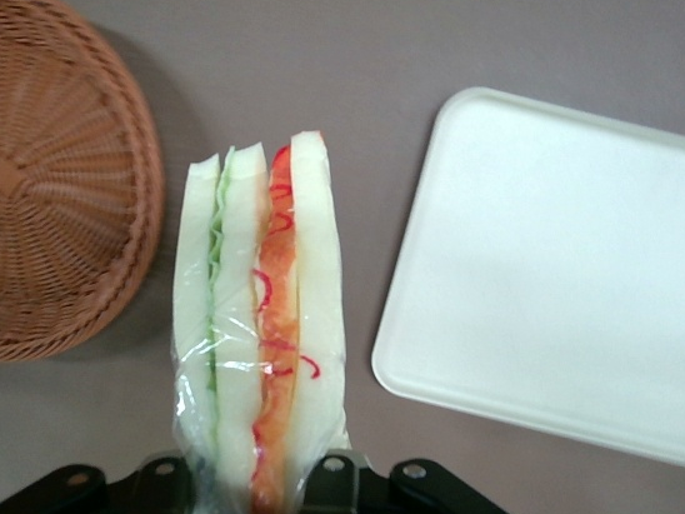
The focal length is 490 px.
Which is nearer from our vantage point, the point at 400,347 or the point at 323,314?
the point at 323,314

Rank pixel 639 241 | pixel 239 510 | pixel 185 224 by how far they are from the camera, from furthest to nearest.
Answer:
pixel 639 241 > pixel 185 224 > pixel 239 510

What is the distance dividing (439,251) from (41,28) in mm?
352

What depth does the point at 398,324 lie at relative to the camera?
431 millimetres

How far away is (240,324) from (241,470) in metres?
0.040

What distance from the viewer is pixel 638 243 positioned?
1.366ft

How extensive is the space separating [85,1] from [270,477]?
42.1 centimetres

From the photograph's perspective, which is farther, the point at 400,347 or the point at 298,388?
the point at 400,347

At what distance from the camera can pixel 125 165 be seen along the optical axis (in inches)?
15.47

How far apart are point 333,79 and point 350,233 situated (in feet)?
0.418

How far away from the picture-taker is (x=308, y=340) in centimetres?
13.8

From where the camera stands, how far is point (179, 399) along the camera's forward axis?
0.133 meters

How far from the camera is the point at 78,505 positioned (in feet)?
0.325

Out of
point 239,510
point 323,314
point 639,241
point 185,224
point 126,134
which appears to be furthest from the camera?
point 639,241

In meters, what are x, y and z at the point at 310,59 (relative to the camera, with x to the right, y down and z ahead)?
(-0.026, -0.160, 0.396)

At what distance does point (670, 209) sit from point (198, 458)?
0.434 meters

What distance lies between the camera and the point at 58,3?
33.6cm

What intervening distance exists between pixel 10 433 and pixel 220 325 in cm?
45.9

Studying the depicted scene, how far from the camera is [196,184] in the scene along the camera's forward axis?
18.0 centimetres

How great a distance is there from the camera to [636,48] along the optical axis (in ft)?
1.285

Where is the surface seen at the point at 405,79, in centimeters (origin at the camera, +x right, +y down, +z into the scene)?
(5.1, -14.4, 39.8)

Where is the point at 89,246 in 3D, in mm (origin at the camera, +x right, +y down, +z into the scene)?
(-217, -9, 406)
